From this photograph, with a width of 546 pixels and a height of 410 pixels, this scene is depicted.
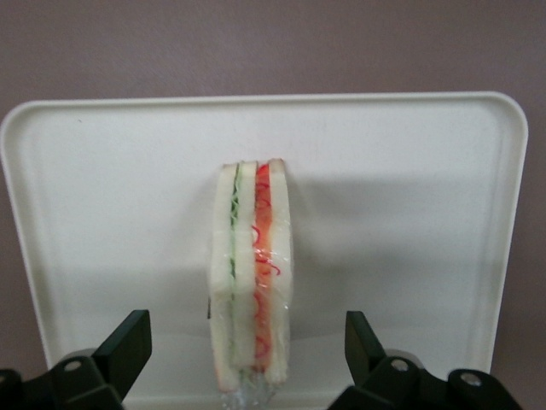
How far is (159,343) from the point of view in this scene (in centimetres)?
28.4

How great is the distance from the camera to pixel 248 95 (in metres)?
0.24

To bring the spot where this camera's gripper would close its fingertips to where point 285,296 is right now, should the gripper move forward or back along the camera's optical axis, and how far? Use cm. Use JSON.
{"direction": "forward", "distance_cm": 2.6}

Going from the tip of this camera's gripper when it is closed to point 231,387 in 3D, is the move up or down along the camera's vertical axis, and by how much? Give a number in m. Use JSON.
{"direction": "down", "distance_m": 0.044}

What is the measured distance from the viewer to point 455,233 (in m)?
0.26

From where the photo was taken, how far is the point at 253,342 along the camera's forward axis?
181 millimetres

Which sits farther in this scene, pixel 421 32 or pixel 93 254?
pixel 93 254

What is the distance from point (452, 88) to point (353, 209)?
11.2 cm

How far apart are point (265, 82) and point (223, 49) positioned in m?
0.04

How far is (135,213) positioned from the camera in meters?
0.26

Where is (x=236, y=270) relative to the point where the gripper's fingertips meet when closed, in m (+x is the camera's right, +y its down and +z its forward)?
(-0.010, -0.018, 0.025)

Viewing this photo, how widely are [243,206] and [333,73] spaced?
0.11 m

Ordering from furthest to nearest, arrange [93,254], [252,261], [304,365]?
[304,365] → [93,254] → [252,261]

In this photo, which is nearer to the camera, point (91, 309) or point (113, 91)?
point (113, 91)

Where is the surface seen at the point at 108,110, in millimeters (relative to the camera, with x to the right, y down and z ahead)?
(-120, -71, 237)

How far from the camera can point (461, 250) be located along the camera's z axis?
26.7cm

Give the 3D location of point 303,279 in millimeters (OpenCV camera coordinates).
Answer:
(23, 57, 271)

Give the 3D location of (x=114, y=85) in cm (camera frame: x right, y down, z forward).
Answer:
(-11.4, -8.8, 23.4)

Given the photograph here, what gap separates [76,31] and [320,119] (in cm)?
17.9

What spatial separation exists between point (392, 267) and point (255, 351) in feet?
0.47

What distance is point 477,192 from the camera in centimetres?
25.5

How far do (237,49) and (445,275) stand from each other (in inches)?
9.44

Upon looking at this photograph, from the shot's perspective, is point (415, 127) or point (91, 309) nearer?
point (415, 127)

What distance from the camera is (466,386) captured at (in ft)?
0.30

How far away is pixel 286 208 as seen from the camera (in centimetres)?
21.5

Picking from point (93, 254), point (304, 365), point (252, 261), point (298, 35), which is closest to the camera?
point (252, 261)

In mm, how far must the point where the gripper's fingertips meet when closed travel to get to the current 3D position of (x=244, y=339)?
27
